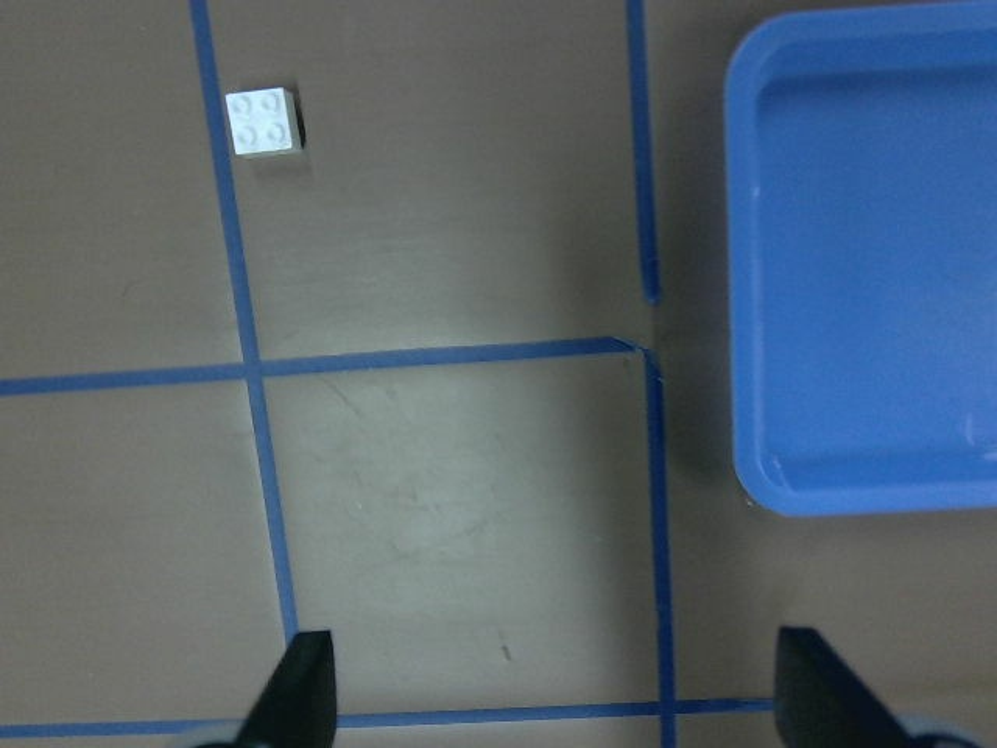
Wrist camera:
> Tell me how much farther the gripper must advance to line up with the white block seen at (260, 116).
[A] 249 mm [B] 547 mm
A
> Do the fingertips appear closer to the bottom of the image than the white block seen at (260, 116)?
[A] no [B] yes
B
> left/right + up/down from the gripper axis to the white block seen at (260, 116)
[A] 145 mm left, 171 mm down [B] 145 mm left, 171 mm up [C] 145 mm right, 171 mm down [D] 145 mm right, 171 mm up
B
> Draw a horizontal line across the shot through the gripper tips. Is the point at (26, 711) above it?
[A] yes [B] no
B
